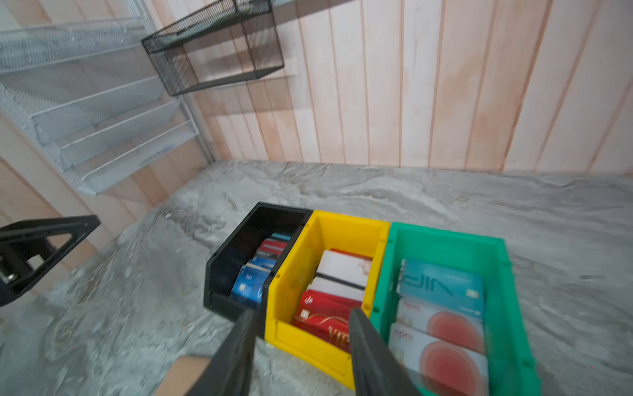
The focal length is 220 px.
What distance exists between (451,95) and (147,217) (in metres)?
0.83

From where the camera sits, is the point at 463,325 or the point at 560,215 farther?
the point at 560,215

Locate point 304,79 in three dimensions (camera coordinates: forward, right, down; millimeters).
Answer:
(568, 8, -277)

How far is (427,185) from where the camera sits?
18.17 inches

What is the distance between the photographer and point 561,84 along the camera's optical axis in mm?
369

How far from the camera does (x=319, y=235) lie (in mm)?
365

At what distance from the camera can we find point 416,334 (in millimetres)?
247

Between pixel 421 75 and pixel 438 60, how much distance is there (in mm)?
35

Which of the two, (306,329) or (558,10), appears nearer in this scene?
(306,329)

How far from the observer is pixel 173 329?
0.35 meters

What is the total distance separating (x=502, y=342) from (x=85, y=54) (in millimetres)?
900

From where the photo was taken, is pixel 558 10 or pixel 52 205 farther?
pixel 52 205

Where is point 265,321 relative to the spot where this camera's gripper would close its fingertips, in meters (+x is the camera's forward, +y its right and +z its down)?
(0.181, -0.044, 0.097)

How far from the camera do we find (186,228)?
561 millimetres

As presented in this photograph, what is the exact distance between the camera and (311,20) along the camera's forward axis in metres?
0.49

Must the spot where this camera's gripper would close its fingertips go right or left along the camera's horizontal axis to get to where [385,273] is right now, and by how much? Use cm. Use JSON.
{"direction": "right", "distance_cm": 9.7}

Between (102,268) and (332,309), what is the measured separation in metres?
0.56

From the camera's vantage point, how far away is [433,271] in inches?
11.57

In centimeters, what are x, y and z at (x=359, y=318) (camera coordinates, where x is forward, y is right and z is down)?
(8.4, 2.2, 4.4)

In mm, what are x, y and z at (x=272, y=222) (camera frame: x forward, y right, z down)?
(433, -57, 51)

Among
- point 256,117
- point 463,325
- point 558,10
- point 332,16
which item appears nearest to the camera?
point 463,325

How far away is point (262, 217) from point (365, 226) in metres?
0.20

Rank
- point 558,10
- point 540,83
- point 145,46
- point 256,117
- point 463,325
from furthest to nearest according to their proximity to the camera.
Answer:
point 256,117, point 145,46, point 540,83, point 558,10, point 463,325

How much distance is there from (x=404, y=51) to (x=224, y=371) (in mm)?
546

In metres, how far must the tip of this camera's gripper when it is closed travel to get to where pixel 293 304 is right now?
0.23

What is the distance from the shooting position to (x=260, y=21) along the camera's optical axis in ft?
1.76

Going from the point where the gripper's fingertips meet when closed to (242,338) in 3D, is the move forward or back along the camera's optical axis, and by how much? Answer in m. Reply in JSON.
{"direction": "back", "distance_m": 0.018}
